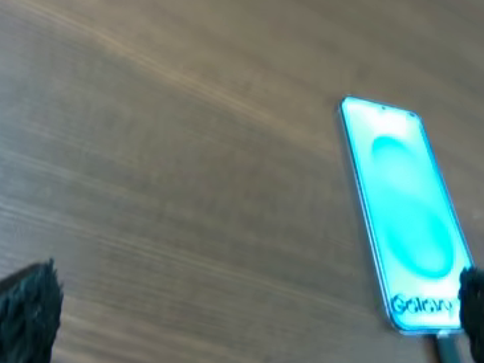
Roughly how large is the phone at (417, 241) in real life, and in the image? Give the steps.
True size ~ 14.7 cm
Edges: (382, 103), (440, 333)
Apparent size = sqrt((440 - 382)**2 + (333 - 103)**2) = 237 px
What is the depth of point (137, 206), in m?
0.19
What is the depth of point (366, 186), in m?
0.25
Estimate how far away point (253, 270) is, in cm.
19.5
